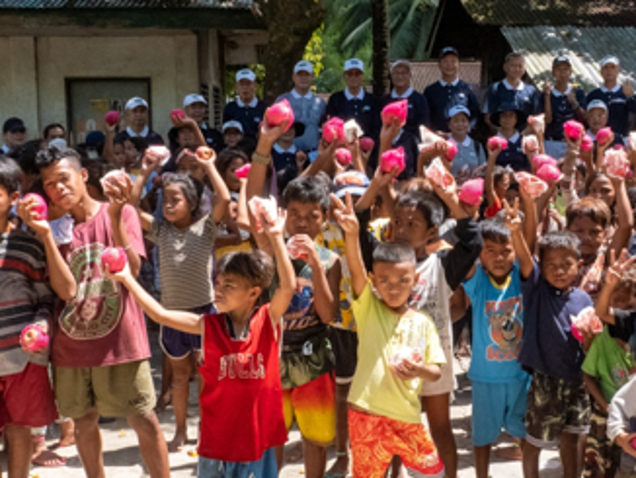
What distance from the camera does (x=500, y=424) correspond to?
418cm

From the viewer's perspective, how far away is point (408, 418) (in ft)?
12.4

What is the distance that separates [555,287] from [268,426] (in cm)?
138

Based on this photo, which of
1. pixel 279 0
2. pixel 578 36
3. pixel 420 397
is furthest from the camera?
pixel 578 36

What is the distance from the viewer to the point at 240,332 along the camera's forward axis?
377cm

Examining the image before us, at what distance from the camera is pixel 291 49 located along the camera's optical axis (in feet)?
30.4

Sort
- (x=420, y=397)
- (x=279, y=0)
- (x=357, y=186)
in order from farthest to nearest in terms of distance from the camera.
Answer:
(x=279, y=0) → (x=357, y=186) → (x=420, y=397)

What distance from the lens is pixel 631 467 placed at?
393cm

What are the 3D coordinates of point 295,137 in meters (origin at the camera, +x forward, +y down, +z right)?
(8.04, -0.87, -0.18)

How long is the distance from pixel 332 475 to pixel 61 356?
1.46m

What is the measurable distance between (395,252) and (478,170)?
3.58m

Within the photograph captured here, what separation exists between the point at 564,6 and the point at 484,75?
146 centimetres

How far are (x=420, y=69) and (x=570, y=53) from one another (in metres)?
8.61

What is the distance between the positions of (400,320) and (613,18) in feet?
30.3

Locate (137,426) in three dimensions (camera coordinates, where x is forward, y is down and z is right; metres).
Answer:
(4.24, 0.83, -0.79)

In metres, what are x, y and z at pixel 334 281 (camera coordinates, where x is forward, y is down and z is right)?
(4.29, 0.20, 0.08)

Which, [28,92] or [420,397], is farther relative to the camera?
[28,92]

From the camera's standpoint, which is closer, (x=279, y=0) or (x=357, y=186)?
(x=357, y=186)

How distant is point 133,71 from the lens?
11.6m

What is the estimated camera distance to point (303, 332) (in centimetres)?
418

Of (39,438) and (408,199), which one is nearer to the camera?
(408,199)

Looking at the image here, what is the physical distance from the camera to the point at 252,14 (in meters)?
9.82

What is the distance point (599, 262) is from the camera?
4.36 m
